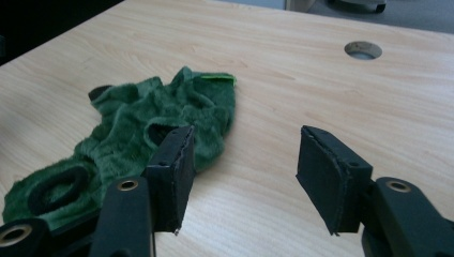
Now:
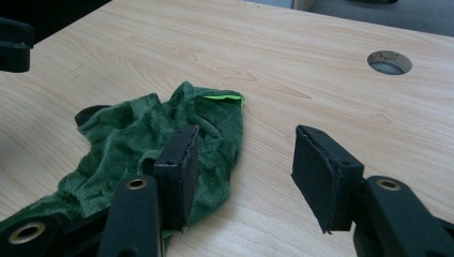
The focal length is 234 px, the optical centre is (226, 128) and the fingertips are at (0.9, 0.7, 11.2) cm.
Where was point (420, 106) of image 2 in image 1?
[387, 83]
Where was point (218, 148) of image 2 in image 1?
[214, 113]
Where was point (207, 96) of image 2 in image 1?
[204, 77]
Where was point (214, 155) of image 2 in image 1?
[210, 119]
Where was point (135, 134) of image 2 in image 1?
[141, 107]
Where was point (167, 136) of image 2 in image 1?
[169, 110]
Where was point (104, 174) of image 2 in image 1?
[115, 137]
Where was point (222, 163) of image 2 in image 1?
[216, 123]
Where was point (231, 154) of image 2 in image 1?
[225, 119]
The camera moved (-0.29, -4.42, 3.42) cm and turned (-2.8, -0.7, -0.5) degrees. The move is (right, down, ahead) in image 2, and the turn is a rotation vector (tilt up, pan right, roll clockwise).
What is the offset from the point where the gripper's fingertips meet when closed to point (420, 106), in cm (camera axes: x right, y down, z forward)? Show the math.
In image 1: (387, 83)
Lens distortion: small
Without the rotation = (387, 83) rotated by (2.8, 0.7, 0.5) degrees = (393, 72)
Shift in y = 72 - 106 = -34 px
Pixels from centre = 72 - 128 = -56 px
Depth = (focal length * move down - pixels from centre * move ahead) / shift = (234 * (-4.42) - (-56) * 3.42) / (-34) = (-1034.28 - (-191.52)) / (-34) = -842.76 / (-34) = 24.8 cm
Right of the camera: about 20.8 cm
Down from the camera: about -2.3 cm
Offset = (right, down, depth) - fingertips = (20.8, -2.3, 24.8) - (0.9, 0.7, 11.2) = (19.9, -3.0, 13.6) cm
Between the fingers? no
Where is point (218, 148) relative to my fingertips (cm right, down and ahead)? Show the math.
In image 1: (214, 113)
Lens distortion: small
Without the rotation = (214, 113) rotated by (2.8, 0.7, 0.5) degrees = (217, 101)
Shift in y = 101 - 148 = -47 px
Pixels from centre = 101 - 128 = -27 px
Depth = (focal length * move down - pixels from centre * move ahead) / shift = (234 * (-4.42) - (-27) * 3.42) / (-47) = (-1034.28 - (-92.34)) / (-47) = -941.94 / (-47) = 20.0 cm
Right of the camera = (x - centre x) * depth / focal length = (218 - 226) * 20.0 / 234 = -0.7 cm
Down from the camera = (y - centre y) * depth / focal length = (148 - 128) * 20.0 / 234 = 1.7 cm
Offset = (right, down, depth) - fingertips = (-0.7, 1.7, 20.0) - (0.9, 0.7, 11.2) = (-1.6, 1.0, 8.8) cm
Between the fingers? no
